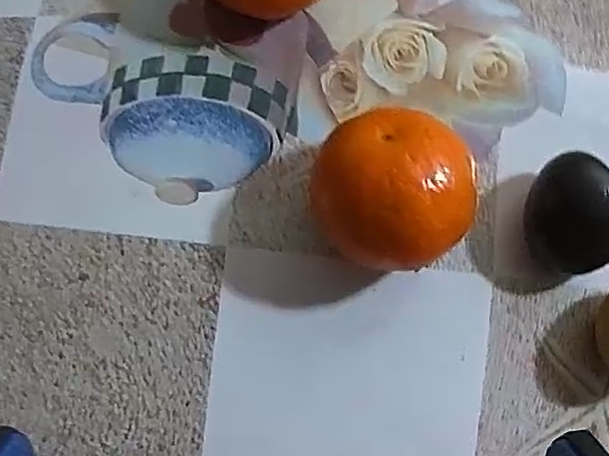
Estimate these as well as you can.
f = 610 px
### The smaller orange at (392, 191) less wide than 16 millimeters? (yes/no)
no

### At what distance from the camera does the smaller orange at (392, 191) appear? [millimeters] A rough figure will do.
The camera is 119 millimeters from the smaller orange at (392, 191).

